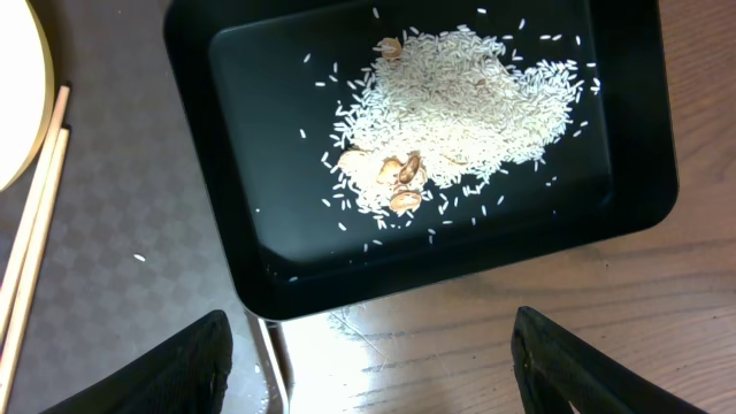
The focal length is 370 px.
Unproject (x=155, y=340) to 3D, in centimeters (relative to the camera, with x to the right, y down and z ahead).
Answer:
(-14.0, 9.1, 24.8)

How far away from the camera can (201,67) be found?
0.223m

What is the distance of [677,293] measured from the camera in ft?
0.926

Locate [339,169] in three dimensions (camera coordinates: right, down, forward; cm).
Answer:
(-1.6, -2.3, 24.5)

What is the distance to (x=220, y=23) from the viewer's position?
222mm

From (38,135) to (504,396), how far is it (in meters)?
0.358

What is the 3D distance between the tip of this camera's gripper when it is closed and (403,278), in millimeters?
140

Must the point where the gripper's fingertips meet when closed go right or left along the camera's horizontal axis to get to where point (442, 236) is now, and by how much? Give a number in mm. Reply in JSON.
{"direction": "right", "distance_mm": 54}

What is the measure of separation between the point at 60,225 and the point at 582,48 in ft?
1.184

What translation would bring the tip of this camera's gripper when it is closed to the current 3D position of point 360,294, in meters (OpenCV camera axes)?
(-0.002, 0.019, 0.128)

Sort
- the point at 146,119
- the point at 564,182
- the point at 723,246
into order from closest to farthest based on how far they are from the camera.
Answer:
the point at 146,119 → the point at 564,182 → the point at 723,246

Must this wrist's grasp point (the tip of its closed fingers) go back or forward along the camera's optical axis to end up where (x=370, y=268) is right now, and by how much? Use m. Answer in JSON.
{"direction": "forward", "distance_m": 0.157}

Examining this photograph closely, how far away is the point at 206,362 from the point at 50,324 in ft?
0.777

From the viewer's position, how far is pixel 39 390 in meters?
0.245

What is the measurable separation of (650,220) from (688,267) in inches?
3.21

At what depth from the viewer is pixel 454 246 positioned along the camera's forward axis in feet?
0.842

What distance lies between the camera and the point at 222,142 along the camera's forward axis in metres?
0.230

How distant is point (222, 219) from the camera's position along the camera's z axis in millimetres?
215

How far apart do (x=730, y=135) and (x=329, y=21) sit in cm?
29.9

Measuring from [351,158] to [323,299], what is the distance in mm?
91

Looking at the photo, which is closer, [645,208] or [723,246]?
[645,208]

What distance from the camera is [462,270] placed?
0.743 feet

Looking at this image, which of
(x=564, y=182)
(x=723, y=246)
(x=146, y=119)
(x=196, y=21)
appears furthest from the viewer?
(x=723, y=246)

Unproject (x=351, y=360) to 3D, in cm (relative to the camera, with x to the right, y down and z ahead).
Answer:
(-0.9, 11.0, 26.4)

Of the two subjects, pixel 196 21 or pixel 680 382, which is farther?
pixel 680 382

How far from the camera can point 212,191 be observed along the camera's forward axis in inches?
8.16

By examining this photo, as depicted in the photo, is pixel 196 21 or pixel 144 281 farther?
pixel 144 281
